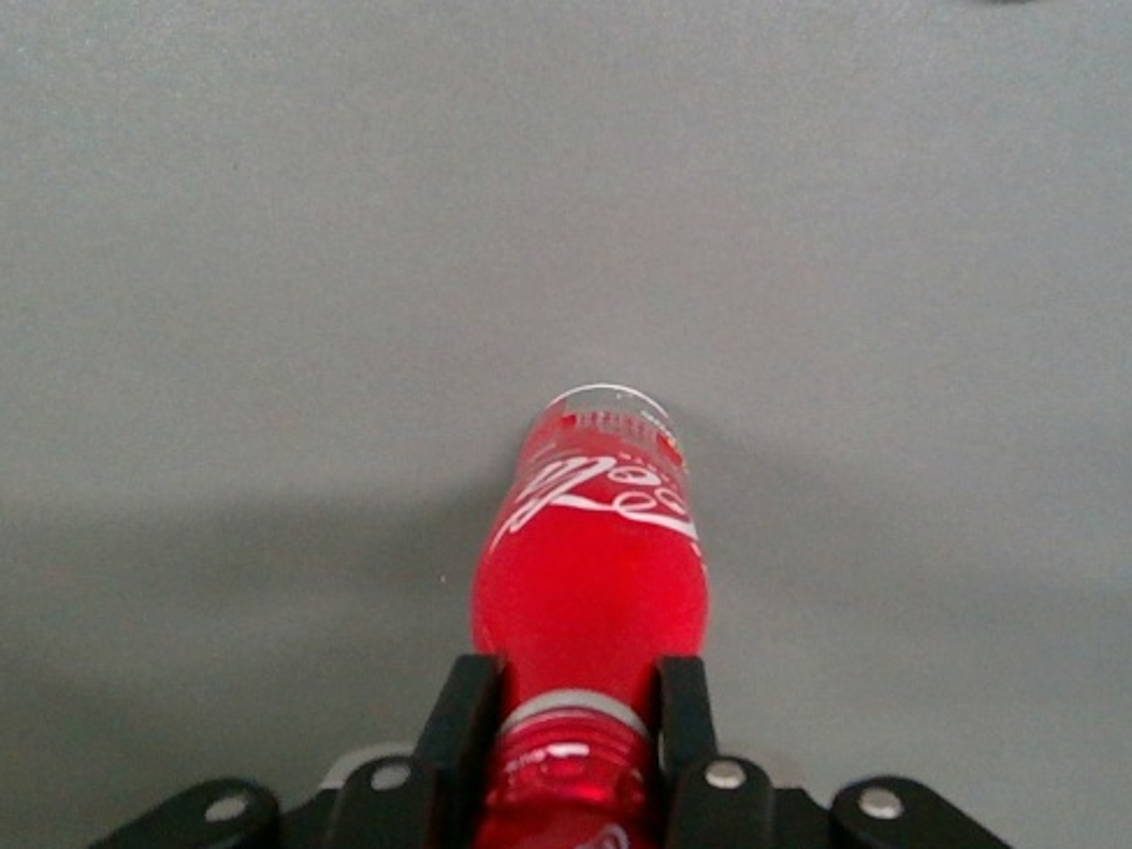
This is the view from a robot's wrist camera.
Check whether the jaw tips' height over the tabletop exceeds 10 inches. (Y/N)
N

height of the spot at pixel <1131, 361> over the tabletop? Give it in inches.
The spot at pixel <1131, 361> is 0.0 inches above the tabletop.

